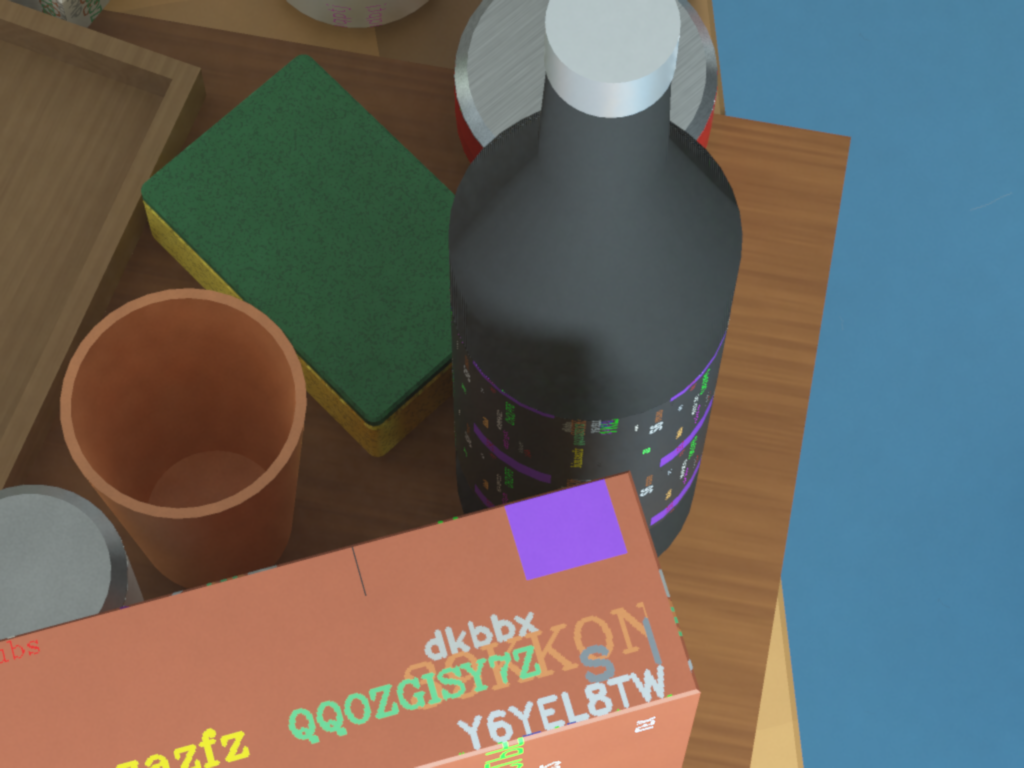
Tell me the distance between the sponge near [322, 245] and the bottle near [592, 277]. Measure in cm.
21.6 cm
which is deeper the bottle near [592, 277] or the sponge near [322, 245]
The sponge
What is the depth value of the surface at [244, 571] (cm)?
89.9 cm
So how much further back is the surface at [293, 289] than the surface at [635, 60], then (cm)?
26.9 cm
